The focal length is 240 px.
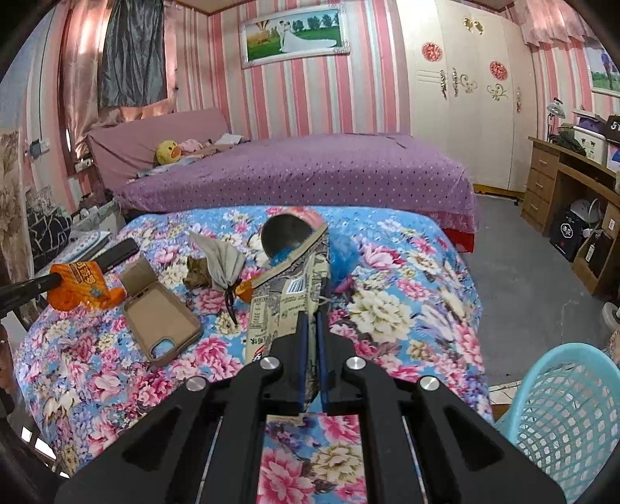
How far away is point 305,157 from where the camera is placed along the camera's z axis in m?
1.075

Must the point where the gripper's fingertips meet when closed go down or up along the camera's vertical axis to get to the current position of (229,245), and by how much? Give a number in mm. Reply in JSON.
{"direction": "up", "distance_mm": 48}

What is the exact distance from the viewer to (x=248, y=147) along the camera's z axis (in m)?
1.914

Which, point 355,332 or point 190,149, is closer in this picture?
point 355,332

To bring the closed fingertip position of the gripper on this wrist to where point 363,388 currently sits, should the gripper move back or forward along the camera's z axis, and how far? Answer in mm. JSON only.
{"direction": "back", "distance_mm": 64}

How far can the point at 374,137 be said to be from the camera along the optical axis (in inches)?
72.36

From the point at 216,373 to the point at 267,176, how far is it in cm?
91.2

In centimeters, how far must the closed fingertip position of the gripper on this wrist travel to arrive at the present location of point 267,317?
3.2

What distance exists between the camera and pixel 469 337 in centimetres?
18.5

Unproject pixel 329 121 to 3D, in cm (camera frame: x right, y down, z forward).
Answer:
(22.9, -156.3, 250.7)

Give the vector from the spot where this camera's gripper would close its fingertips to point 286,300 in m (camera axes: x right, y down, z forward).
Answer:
(-0.016, -0.008, 0.019)

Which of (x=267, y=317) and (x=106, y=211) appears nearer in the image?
(x=267, y=317)

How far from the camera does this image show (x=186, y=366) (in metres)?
0.189

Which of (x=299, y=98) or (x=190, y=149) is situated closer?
(x=190, y=149)

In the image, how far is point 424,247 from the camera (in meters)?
0.311

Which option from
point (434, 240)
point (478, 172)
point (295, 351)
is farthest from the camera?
point (478, 172)

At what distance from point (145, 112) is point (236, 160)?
123.1 centimetres

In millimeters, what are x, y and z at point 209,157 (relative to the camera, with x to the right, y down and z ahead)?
(-841, -813, 1755)

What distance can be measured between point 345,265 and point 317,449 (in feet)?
0.567

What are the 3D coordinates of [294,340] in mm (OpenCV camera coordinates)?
(-7, 35, 94)

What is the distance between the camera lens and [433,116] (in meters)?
1.724

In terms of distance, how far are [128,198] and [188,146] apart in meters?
0.998

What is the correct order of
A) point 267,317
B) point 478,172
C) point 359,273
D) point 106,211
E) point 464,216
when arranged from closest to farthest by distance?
point 267,317 → point 359,273 → point 464,216 → point 106,211 → point 478,172

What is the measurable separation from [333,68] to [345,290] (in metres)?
2.879

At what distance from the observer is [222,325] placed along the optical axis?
0.235 meters

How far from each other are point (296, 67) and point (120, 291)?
296.5 cm

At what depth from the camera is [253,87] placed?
2.391 m
